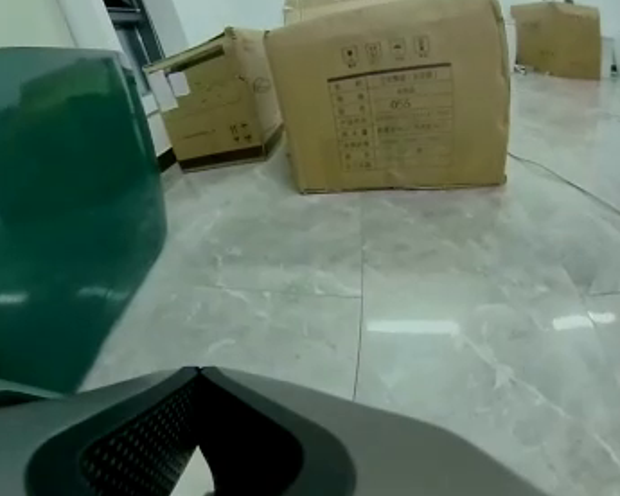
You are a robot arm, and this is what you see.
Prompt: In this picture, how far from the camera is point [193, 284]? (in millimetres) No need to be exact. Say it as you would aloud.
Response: Five hundred thirty-four millimetres.

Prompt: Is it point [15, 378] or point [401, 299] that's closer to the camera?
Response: Point [15, 378].

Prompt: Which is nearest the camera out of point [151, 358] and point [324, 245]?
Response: Point [151, 358].

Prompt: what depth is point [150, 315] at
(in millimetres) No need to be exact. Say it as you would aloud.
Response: Four hundred sixty-seven millimetres.

